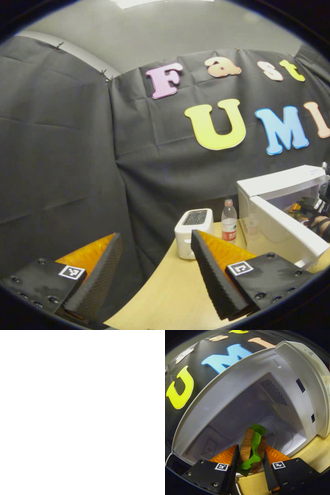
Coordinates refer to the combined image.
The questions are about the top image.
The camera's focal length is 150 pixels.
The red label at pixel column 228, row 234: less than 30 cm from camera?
No.
